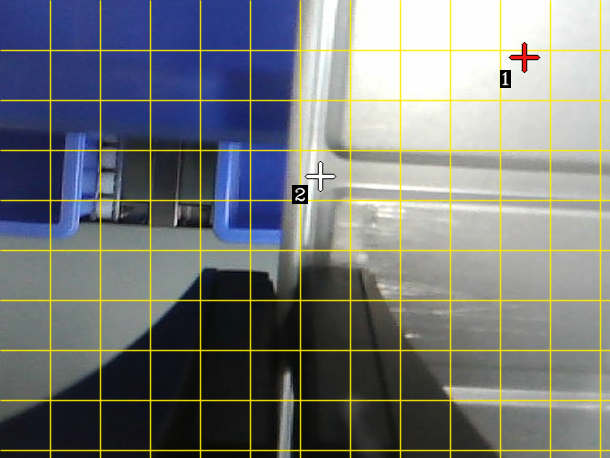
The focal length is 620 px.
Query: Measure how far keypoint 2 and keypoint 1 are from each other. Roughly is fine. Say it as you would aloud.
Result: four centimetres
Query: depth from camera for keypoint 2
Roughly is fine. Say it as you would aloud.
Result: twelve centimetres
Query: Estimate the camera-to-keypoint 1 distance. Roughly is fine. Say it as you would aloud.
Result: eleven centimetres
